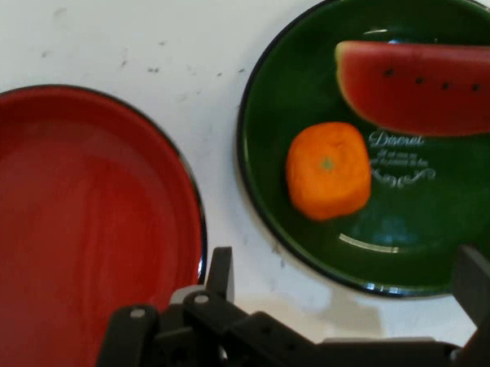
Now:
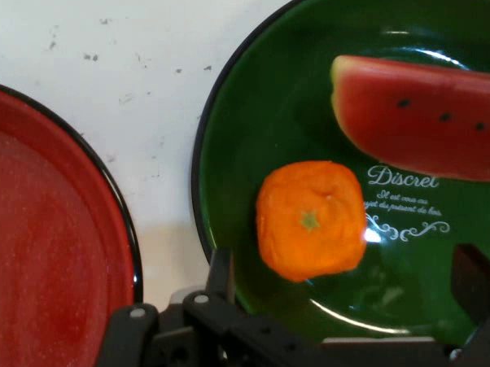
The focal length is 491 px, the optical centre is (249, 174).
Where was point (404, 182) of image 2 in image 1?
[398, 142]
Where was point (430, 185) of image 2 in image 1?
[418, 142]
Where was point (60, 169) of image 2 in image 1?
[138, 150]
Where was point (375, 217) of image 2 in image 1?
[377, 170]
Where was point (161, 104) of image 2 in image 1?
[208, 100]
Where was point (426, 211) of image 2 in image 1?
[416, 162]
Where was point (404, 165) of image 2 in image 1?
[397, 127]
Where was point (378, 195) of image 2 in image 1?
[378, 153]
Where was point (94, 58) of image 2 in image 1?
[156, 71]
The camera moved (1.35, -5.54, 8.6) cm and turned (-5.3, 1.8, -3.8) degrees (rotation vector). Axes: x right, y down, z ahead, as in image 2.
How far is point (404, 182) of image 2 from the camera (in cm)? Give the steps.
In image 1: (398, 142)
Lens distortion: small
With the camera's turn undone = (398, 142) rotated by (5.3, -1.8, 3.8) degrees = (386, 106)
Disparity in y = 106 - 182 = -76 px
Pixels from centre = 106 - 174 = -68 px
Depth = (focal length × move down - pixels from centre × move ahead) / disparity = (491 × (-5.54) - (-68) × 8.6) / (-76) = (-2720.14 - (-584.8)) / (-76) = -2135.34 / (-76) = 28.1 cm
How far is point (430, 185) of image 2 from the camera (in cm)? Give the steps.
In image 1: (418, 142)
Lens distortion: small
With the camera's turn undone = (418, 142) rotated by (5.3, -1.8, 3.8) degrees = (406, 107)
Disparity in y = 107 - 185 = -78 px
Pixels from centre = 107 - 174 = -67 px
Depth = (focal length × move down - pixels from centre × move ahead) / disparity = (491 × (-5.54) - (-67) × 8.6) / (-78) = (-2720.14 - (-576.2)) / (-78) = -2143.94 / (-78) = 27.5 cm
